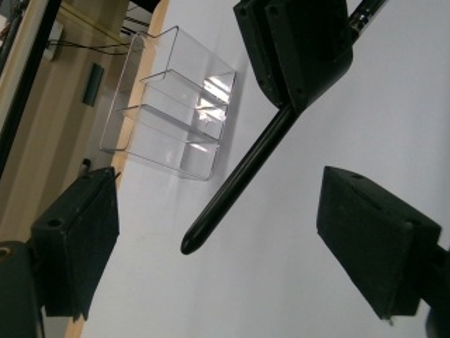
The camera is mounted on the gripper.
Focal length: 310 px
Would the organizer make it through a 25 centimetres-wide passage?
Yes.

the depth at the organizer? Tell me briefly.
27.6 centimetres from the camera.

